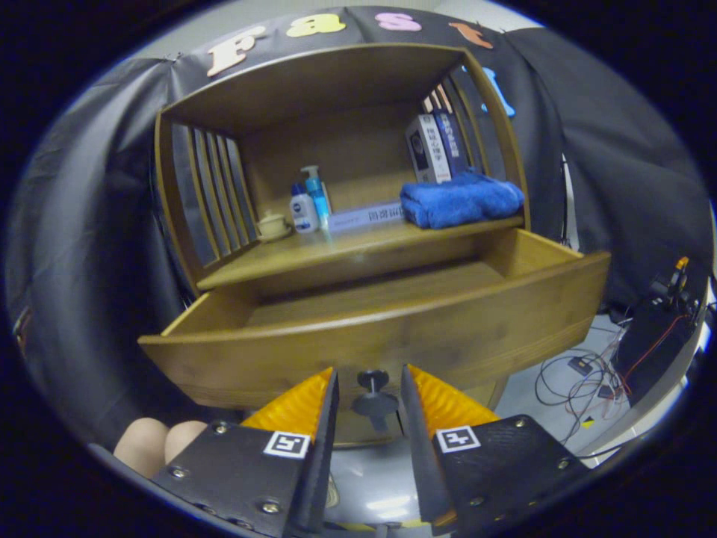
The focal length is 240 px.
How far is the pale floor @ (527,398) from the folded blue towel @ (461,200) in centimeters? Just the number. 81.6
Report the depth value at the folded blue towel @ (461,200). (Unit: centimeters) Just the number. 29.6
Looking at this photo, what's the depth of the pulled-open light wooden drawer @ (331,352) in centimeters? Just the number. 17.6
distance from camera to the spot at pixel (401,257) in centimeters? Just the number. 46.9
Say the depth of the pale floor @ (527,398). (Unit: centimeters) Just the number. 57.8
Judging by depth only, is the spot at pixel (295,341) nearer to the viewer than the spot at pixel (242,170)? yep
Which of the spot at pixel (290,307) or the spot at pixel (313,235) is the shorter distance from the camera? spot at pixel (290,307)
